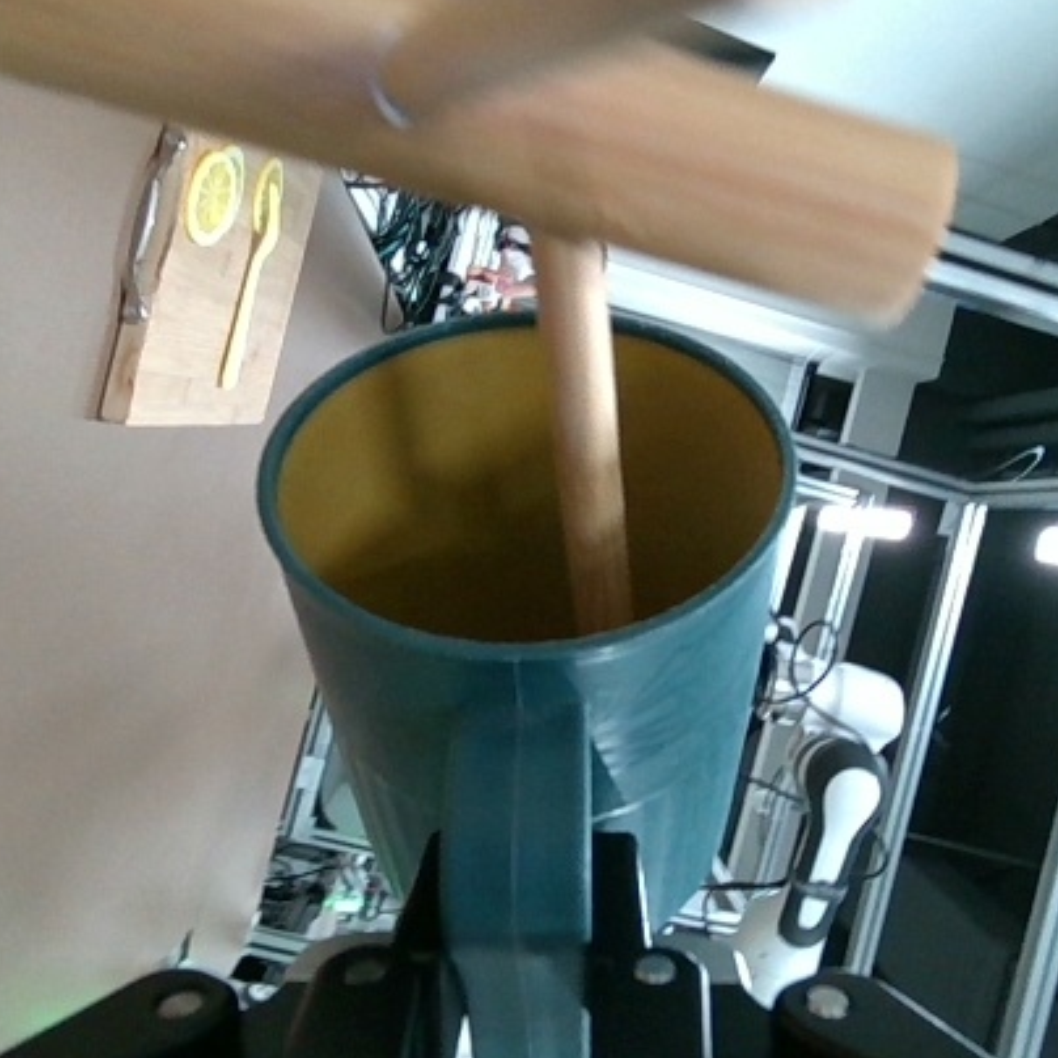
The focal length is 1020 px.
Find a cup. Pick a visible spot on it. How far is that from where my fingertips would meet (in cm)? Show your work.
Where the fingertips would meet: at (531, 887), depth ≈ 16.4 cm
Cup: at (666, 703), depth ≈ 13.8 cm
Ahead = object depth − fingertip depth = 13.8 − 16.4 = -2.6 cm
Right of the fingertips ≈ 2.0 cm
Down from the fingertips ≈ -3.5 cm
Straight-line distance = √(ahead² + right² + down²) = √((-2.6)² + 2.0² + (-3.5)²) = 4.8 cm
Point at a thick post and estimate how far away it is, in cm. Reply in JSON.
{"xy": [276, 22], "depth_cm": 10.1}
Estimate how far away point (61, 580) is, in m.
0.511
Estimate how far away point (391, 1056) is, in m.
0.100
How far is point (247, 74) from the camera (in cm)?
10.3
